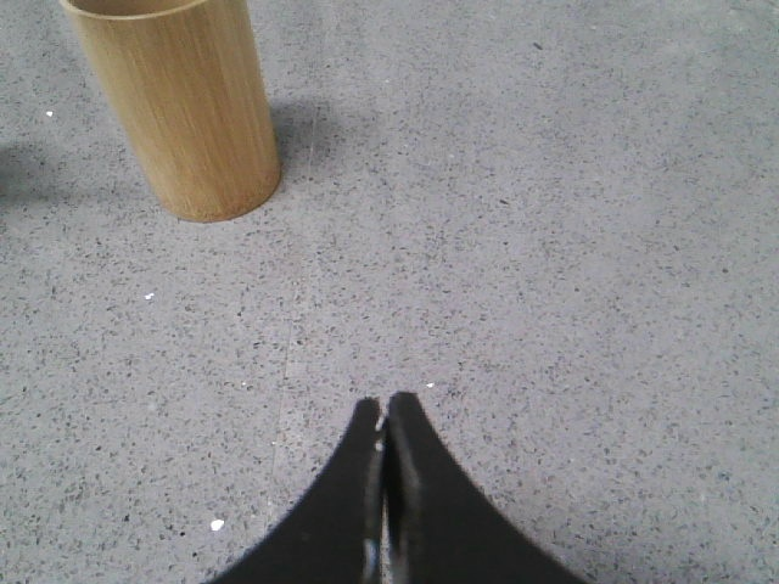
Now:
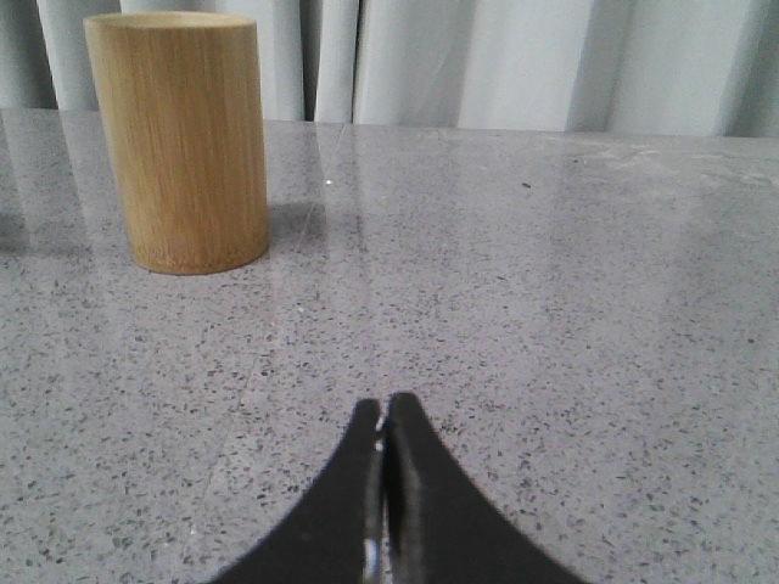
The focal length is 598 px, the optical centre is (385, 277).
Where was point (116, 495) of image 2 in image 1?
[208, 475]
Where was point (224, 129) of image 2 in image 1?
[226, 99]
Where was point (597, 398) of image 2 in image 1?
[577, 351]
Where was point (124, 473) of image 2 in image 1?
[209, 454]
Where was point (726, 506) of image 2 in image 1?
[664, 457]
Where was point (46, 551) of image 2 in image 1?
[171, 527]
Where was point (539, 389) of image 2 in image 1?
[530, 344]
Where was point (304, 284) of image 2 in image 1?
[321, 225]
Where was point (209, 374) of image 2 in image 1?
[255, 346]
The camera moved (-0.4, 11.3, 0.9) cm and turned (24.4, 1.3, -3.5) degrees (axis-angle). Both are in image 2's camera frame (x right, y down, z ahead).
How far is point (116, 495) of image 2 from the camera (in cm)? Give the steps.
Match in image 1: (208, 475)
Lens distortion: small
Without the rotation = (208, 475) rotated by (-24.4, -1.3, 3.5) degrees = (115, 815)
Disparity in y = 815 - 495 = 320 px
Pixels from centre = 815 - 277 = 538 px
Depth = (focal length × move down - pixels from centre × move ahead) / disparity = (598 × 11.3 - 538 × 0.9) / 320 = (6757.4 - 484.2) / 320 = 6273.2 / 320 = 19.6 cm
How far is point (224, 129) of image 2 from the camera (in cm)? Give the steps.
Match in image 1: (226, 99)
Lens distortion: small
Without the rotation = (226, 99) rotated by (-24.4, -1.3, 3.5) degrees = (220, 349)
Disparity in y = 349 - 129 = 220 px
Pixels from centre = 349 - 277 = 72 px
Depth = (focal length × move down - pixels from centre × move ahead) / disparity = (598 × 11.3 - 72 × 0.9) / 220 = (6757.4 - 64.8) / 220 = 6692.6 / 220 = 30.4 cm
